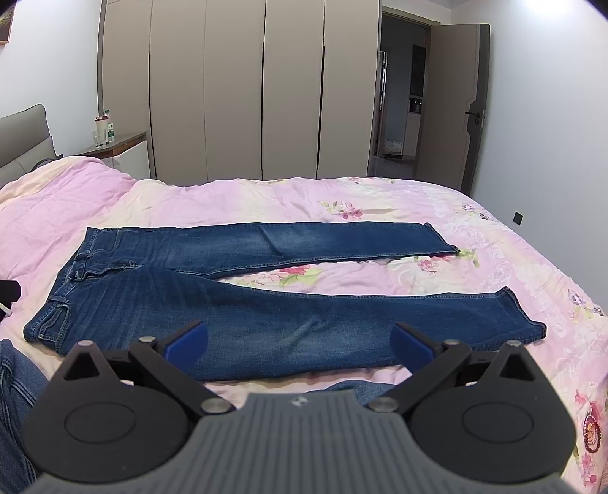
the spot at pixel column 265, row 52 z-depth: 1.63 m
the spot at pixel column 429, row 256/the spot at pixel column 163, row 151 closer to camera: the spot at pixel column 429, row 256
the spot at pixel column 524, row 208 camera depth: 1.66 m
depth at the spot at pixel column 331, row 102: 1.89 m
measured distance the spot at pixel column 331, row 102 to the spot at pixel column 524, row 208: 1.70 m
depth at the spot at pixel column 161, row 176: 2.00 m
